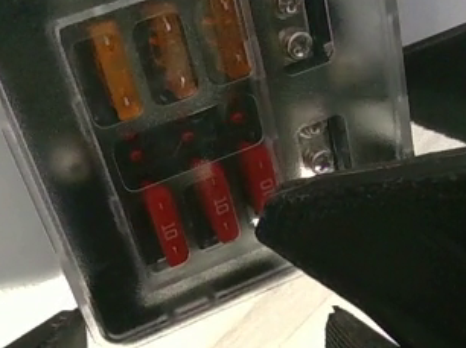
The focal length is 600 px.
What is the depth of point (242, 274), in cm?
14.0
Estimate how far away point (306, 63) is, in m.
0.125
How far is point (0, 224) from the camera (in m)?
0.153
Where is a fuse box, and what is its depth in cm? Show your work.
Pixel: (183, 63)
Endpoints: (20, 164), (400, 57)
Span in pixels = sqrt((400 - 20)^2 + (164 - 57)^2) = 395 px
Physical span ≈ 8.3 cm
Depth = focal length * physical span / span in pixels = 600 * 8.3 / 395 = 12.6 cm
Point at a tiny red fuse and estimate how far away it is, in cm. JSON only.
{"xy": [255, 158], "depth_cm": 13.0}
